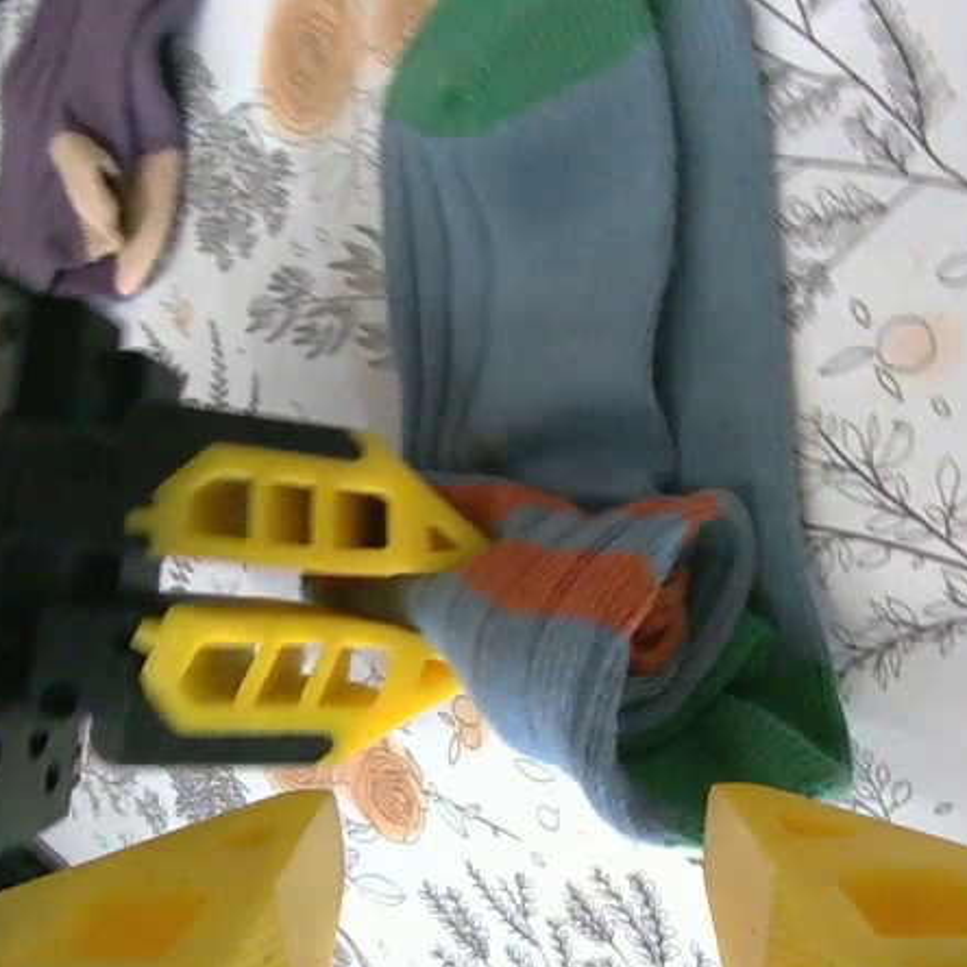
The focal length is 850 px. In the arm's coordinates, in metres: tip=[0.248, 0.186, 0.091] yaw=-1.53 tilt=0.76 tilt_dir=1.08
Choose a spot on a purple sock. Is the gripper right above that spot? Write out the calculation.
Purple sock: pixel (83, 77)
Where the gripper would land: (784, 673)
Offset right in the picture ≈ -0.229 m
Offset up in the picture ≈ 0.161 m
Picture right, in the arm's axes = (cos(yaw), sin(yaw)) = (cos(-1.53), sin(-1.53)) = (0.041, -0.999)
Picture up, in the arm's axes = (-sin(yaw), cos(yaw)) = (0.999, 0.041)
Move = offset right × picture right + offset up × picture up = -0.229 × (0.041, -0.999) + 0.161 × (0.999, 0.041) = (0.151, 0.235) m
Goal = tip + move = (0.248, 0.186) + (0.151, 0.235) = (0.399, 0.421) m
Length of the move = √(0.151² + 0.235²) = 0.279 m
Lined up (within 0.02 m)? 0.279 ≥ 0.02, so no
